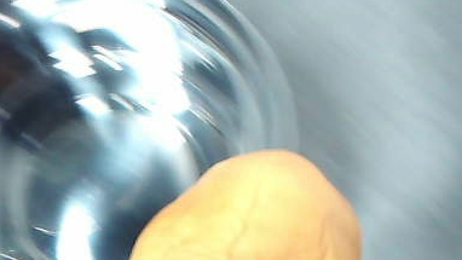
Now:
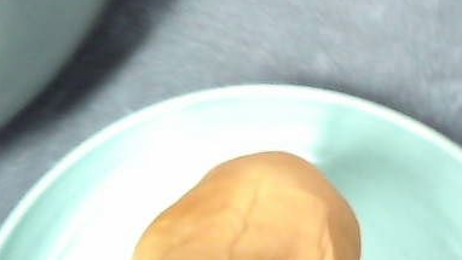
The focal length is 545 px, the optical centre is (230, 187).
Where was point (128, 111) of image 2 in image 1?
out of view
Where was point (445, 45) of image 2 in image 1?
out of view
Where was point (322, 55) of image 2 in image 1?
out of view
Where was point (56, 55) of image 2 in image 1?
out of view
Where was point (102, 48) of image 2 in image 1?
out of view
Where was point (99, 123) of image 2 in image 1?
out of view
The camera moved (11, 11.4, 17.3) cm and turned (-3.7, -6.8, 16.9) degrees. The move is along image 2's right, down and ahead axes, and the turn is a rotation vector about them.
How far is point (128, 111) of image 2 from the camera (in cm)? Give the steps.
Same point in image 1: out of view, so can't triangulate
Depth ~ 21.8 cm
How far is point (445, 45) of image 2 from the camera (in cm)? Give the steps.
Same point in image 1: out of view, so can't triangulate
Depth ~ 19.7 cm
